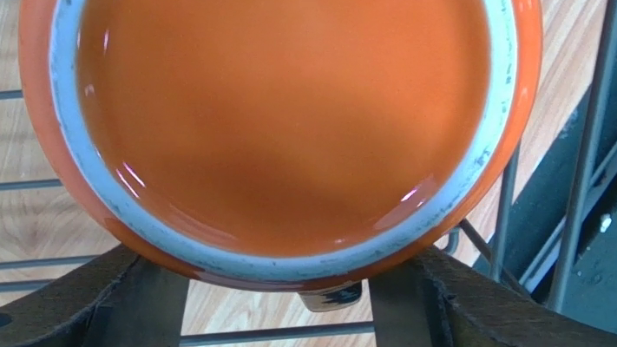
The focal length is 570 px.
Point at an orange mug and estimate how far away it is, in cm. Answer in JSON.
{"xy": [279, 5], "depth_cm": 7.9}
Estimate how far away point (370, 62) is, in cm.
8.3
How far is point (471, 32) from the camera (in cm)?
8.2
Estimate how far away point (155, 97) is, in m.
0.084
